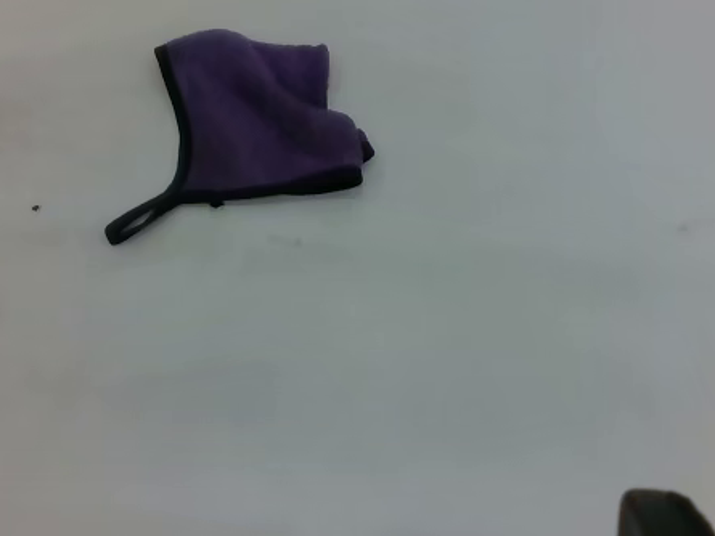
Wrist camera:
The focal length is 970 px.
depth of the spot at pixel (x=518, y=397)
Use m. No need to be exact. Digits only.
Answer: 0.50
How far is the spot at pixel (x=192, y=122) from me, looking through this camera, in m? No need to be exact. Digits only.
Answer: 0.59
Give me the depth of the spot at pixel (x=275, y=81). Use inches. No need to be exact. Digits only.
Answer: 24
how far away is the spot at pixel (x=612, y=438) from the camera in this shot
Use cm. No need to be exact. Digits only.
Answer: 49
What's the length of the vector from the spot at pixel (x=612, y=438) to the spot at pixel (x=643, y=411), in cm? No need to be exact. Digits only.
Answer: 2
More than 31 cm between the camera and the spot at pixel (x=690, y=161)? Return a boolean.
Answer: True
